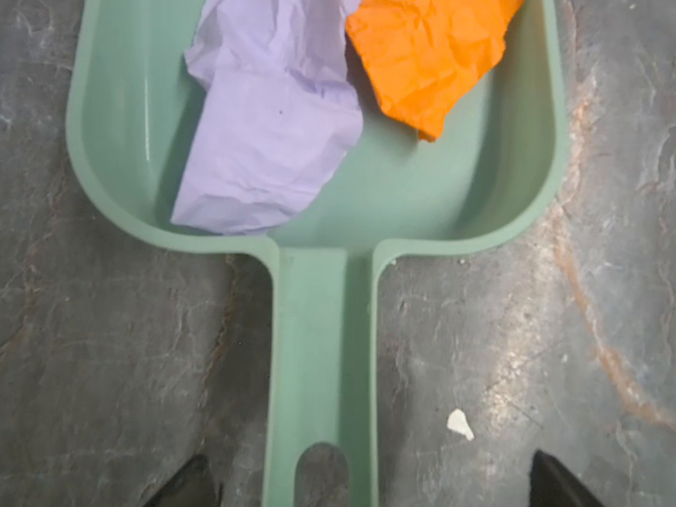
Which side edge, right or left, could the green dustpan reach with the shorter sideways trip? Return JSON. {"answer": "right"}
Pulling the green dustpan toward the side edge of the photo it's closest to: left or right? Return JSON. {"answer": "right"}
